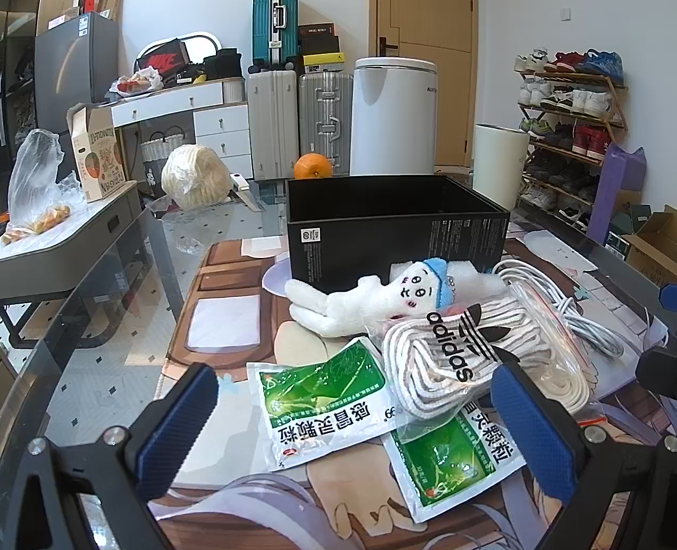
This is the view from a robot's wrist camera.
Prompt: Where in the image do you see the open black box, and how far from the camera (in inches)?
Response: (394, 230), 8.9 inches

Prompt: Which is farther from the spot the photo was taken from, the spot at (409, 133) or the spot at (495, 446)?
Response: the spot at (409, 133)

Prompt: Locate a blue cap and estimate the distance from the camera (inches).
Response: (441, 272), 7.9 inches

Prompt: Estimate how far from the lens the wrapped pale ball is. Answer in inches.
Response: approx. 17.3 inches

